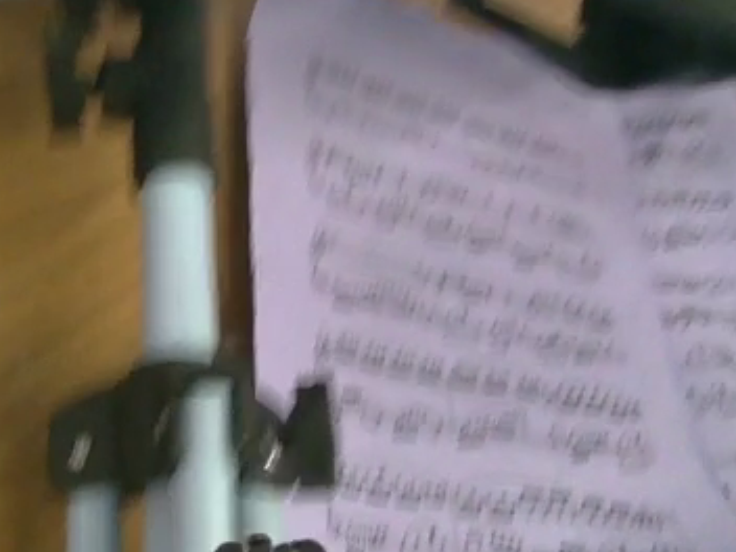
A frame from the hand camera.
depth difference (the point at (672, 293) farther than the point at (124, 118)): 18.3 cm
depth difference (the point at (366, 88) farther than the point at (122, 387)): 18.9 cm
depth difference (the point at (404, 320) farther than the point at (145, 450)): 14.7 cm
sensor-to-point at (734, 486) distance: 35.4 cm
